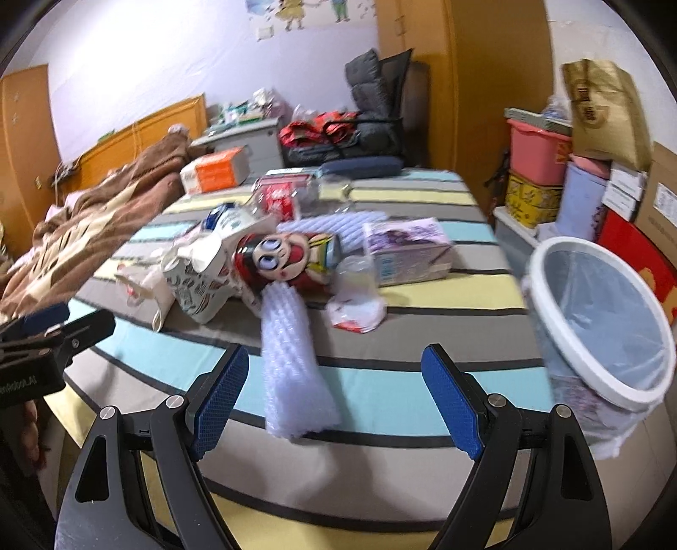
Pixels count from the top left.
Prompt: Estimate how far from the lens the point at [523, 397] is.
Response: The camera is 122 millimeters from the point at [523, 397].

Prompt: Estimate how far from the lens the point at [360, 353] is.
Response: The camera is 171 millimeters from the point at [360, 353].

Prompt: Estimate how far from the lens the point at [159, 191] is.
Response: The camera is 728 millimeters from the point at [159, 191].

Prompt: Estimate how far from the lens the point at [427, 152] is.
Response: The camera is 913 millimeters from the point at [427, 152].

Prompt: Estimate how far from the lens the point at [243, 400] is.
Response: The camera is 150 millimeters from the point at [243, 400].

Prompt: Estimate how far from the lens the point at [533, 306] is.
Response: The camera is 182 millimeters from the point at [533, 306].

